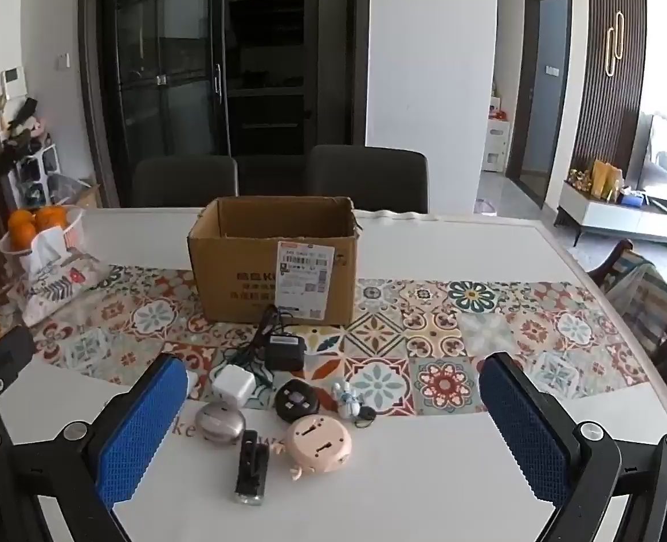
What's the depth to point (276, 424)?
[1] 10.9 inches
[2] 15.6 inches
2
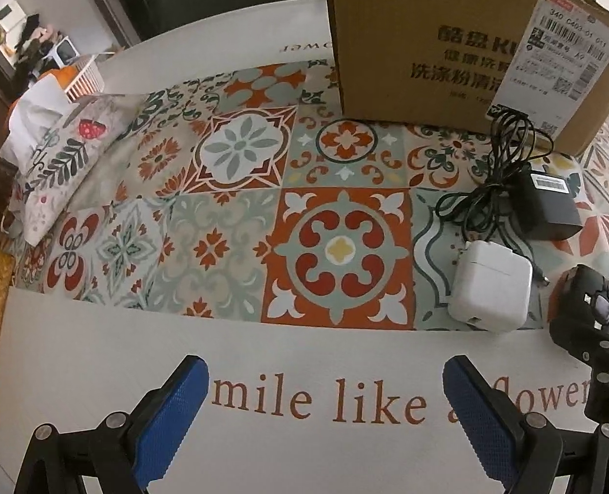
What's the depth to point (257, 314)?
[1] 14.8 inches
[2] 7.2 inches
2
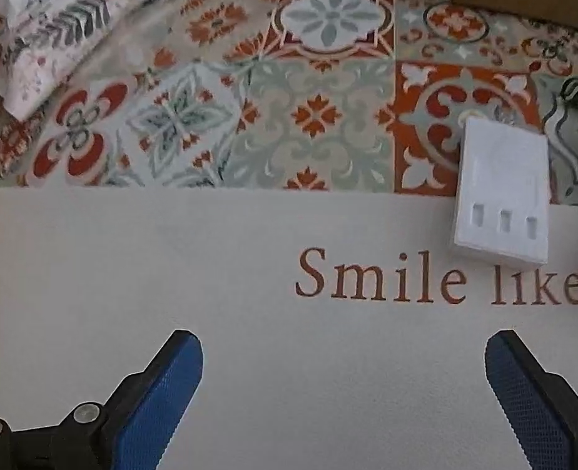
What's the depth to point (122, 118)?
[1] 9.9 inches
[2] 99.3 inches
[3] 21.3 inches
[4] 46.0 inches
1
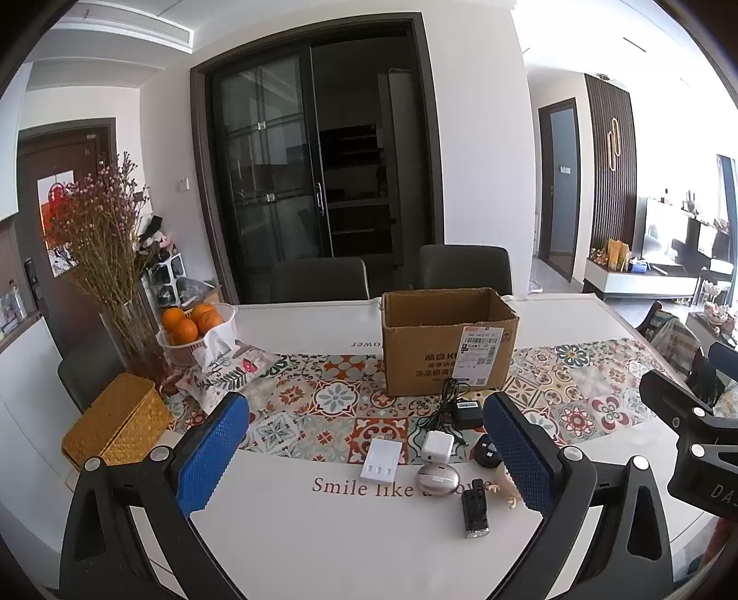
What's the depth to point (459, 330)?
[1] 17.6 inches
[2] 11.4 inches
1
